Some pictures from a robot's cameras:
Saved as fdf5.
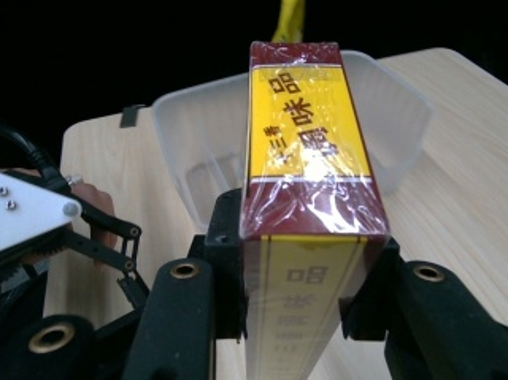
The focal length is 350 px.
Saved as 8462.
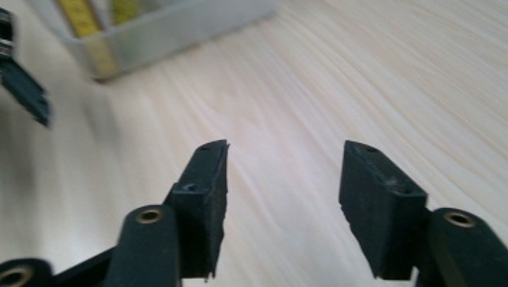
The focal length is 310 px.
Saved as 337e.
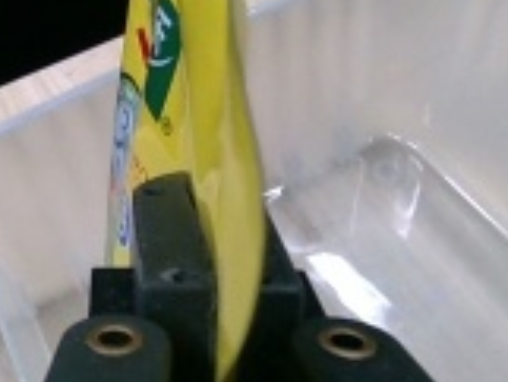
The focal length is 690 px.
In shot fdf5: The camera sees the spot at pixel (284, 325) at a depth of 8.2 centimetres.
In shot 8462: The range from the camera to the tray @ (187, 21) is 27.9 centimetres.
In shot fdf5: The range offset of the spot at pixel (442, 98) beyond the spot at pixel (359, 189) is 40.6 centimetres.
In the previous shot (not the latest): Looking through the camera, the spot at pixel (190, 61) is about 29.9 centimetres away.
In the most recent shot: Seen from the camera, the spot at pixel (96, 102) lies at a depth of 22.8 centimetres.
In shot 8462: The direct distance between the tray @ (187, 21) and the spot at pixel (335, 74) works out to 14.4 centimetres.
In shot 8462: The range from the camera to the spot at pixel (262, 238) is 19.6 centimetres.
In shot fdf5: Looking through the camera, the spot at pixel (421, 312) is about 5.9 centimetres away.
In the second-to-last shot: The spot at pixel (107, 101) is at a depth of 27.1 centimetres.
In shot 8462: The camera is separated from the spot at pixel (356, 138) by 24.0 centimetres.
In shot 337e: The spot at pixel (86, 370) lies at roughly 6.4 centimetres from the camera.
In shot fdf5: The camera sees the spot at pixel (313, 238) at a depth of 5.6 centimetres.
